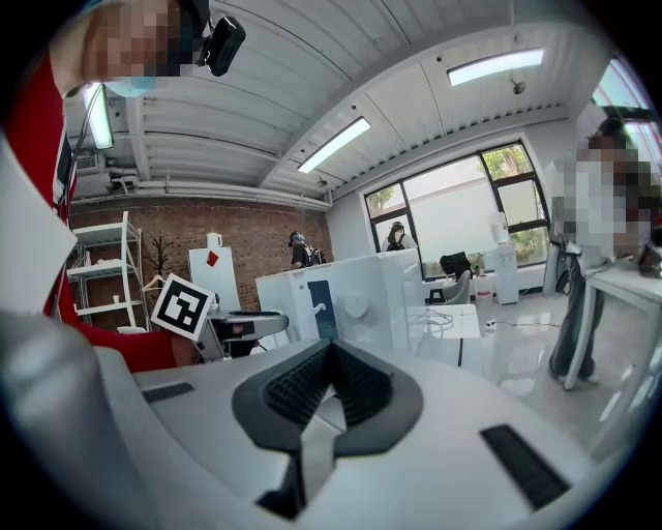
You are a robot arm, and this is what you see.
distance from camera to the microwave at (x=351, y=300) (feet):
0.8
nearer item, the spot at (x=307, y=241) vs the spot at (x=326, y=403):
spot at (x=326, y=403)
the spot at (x=323, y=202) range from camera (feet):
11.2
viewer distance to the spot at (x=267, y=235) (feet):
9.3
the spot at (x=404, y=185) depth value (feet):
9.5
